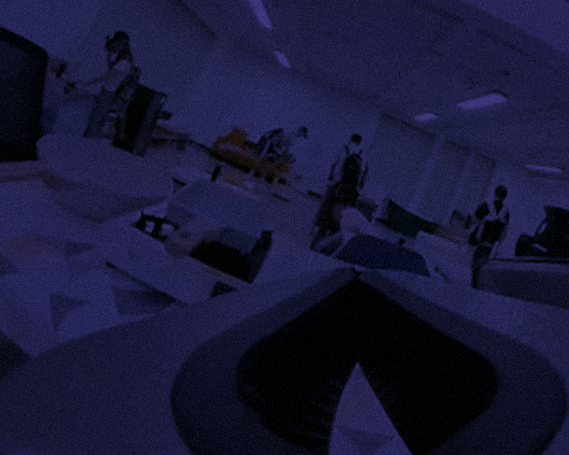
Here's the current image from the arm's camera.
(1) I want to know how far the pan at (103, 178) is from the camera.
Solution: 2.0 ft
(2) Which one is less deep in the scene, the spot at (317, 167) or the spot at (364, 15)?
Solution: the spot at (364, 15)
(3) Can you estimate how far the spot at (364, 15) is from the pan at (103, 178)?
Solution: 11.0 ft
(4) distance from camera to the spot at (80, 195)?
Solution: 1.8 ft
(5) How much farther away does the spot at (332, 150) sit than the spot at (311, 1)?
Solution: 9.5 ft
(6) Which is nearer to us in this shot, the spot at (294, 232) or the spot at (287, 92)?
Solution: the spot at (294, 232)
